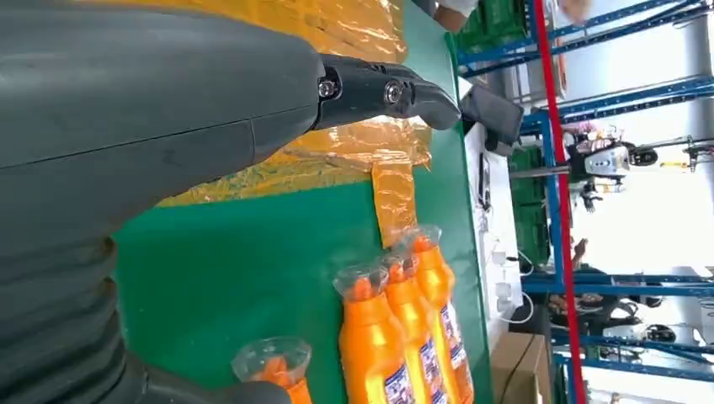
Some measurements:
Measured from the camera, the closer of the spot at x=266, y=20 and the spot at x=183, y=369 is the spot at x=183, y=369.
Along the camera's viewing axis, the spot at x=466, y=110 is 863 mm out.
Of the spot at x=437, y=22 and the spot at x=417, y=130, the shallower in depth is the spot at x=417, y=130.
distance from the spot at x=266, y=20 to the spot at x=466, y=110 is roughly 621 mm
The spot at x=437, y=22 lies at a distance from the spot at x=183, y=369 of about 755 mm.
